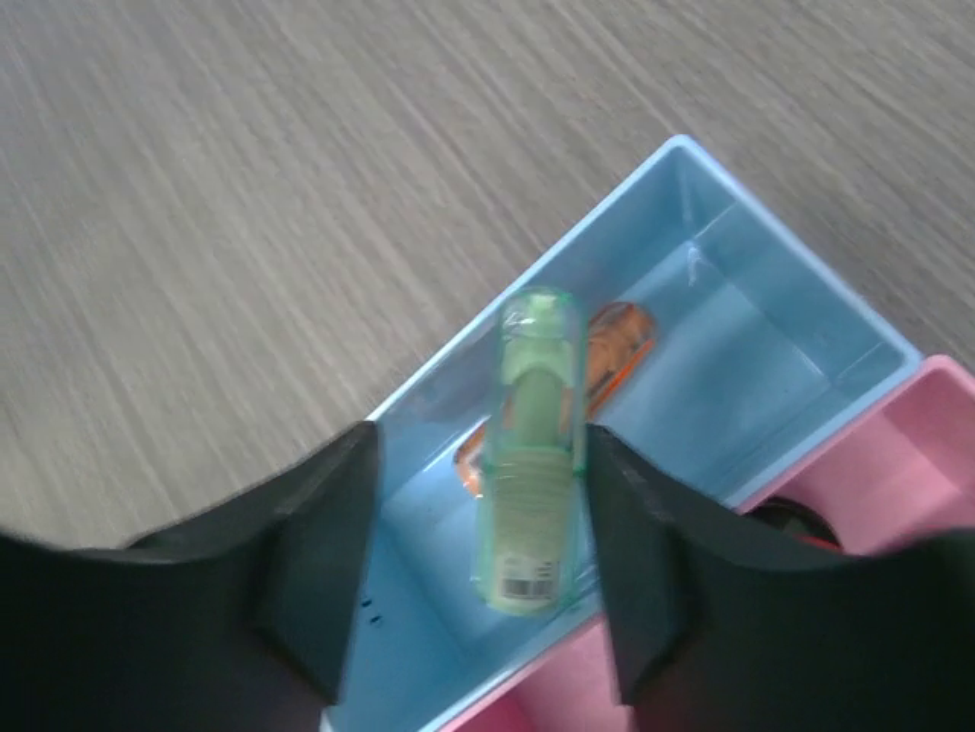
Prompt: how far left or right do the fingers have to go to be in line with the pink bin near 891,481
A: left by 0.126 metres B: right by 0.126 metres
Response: B

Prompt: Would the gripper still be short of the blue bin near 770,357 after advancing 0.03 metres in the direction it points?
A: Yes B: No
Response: A

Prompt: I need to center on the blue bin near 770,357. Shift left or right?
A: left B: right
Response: B

